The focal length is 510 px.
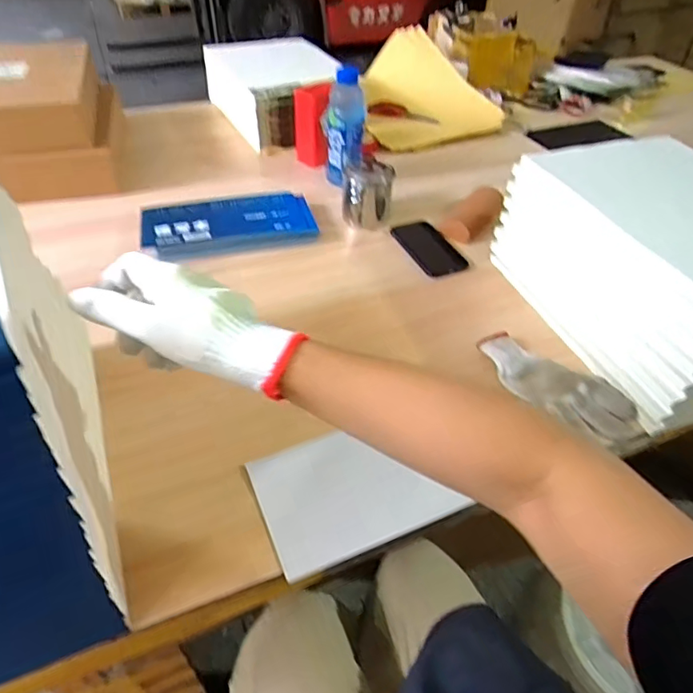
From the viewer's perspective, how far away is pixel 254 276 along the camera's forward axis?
785 millimetres

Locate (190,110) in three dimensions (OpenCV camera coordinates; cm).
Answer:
(-36.7, -55.6, 121.4)

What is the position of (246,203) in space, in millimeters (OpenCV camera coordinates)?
(-174, -250, 900)

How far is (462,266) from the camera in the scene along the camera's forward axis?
826 mm

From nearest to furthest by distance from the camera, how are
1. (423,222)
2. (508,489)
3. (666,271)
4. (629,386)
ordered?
(508,489) → (666,271) → (629,386) → (423,222)

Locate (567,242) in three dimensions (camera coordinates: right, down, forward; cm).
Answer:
(29.7, -14.0, 69.1)

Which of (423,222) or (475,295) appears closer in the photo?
(475,295)

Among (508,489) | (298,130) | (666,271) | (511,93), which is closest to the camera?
(508,489)

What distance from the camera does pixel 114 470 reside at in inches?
21.51

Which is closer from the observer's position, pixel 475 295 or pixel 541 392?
pixel 541 392

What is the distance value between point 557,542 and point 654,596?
0.057 meters

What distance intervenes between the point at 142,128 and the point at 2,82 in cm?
27.8

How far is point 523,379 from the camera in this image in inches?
25.55

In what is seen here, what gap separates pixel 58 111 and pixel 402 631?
933 mm

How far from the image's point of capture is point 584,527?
0.285 m

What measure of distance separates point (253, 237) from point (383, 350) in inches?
11.32

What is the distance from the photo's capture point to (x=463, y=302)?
0.784m

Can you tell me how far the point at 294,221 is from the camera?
2.834 ft

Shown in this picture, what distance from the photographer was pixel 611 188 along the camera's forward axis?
3.438 ft

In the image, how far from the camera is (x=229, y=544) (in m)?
0.510

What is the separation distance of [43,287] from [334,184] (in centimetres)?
60.1

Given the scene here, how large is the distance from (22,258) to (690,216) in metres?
1.027

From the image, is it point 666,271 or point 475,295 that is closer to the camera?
point 666,271
